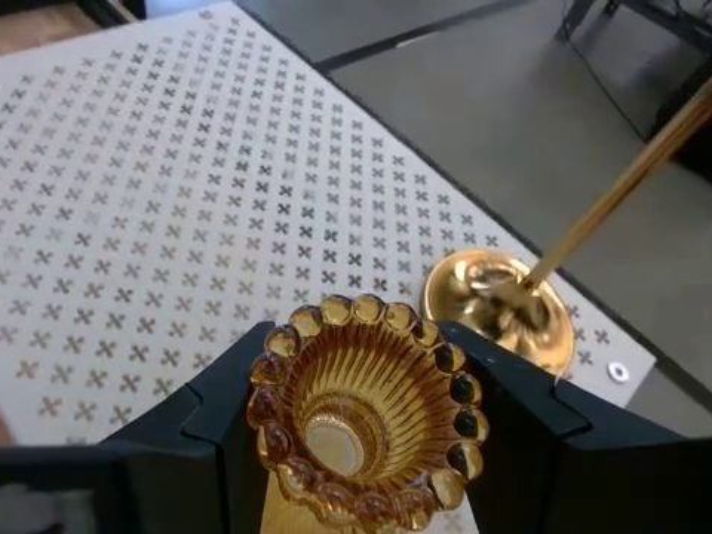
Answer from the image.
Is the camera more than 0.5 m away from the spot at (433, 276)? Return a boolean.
false

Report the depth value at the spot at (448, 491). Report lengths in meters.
0.076

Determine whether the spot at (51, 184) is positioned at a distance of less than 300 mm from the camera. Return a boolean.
true

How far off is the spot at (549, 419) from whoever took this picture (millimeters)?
67

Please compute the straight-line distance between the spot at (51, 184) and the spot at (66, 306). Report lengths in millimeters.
64

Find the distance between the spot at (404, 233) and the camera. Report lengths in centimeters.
23.3

